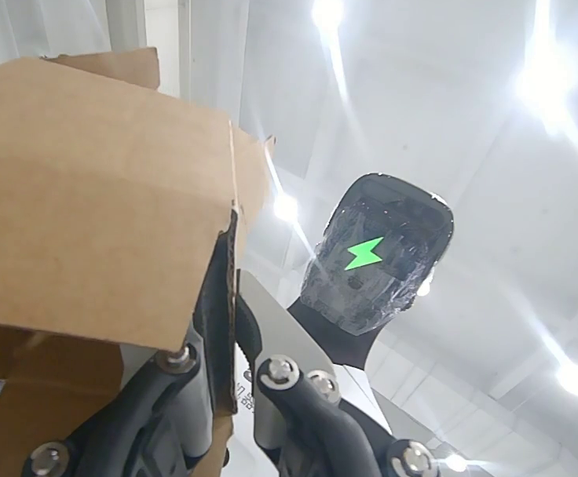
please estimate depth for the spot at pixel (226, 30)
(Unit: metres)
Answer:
about 4.838 metres
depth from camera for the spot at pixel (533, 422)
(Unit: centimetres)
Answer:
about 480.4 centimetres
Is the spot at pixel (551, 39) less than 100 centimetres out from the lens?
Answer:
no
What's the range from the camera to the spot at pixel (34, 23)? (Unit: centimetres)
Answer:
about 517.4 centimetres
